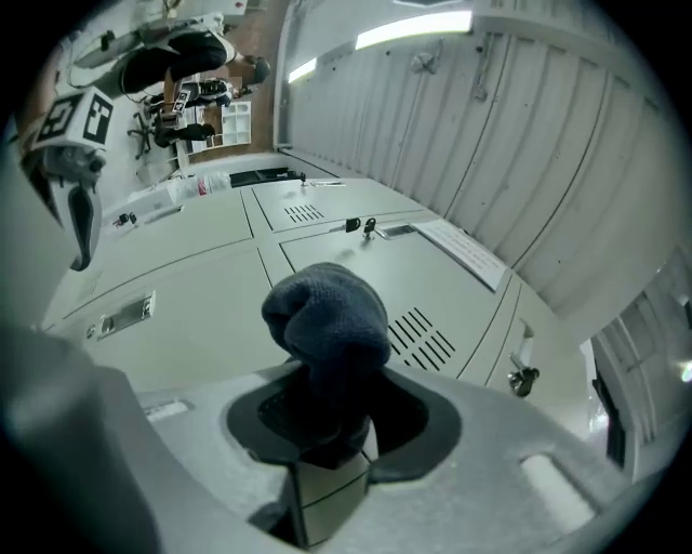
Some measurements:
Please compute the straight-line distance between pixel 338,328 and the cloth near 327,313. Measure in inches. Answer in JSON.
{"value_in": 0.3}
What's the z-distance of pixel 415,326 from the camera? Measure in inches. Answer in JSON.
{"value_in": 6.5}
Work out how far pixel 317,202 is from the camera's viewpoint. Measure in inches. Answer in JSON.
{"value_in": 13.7}
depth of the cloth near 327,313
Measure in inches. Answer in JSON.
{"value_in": 2.8}
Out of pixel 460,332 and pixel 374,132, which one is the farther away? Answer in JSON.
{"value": "pixel 374,132"}
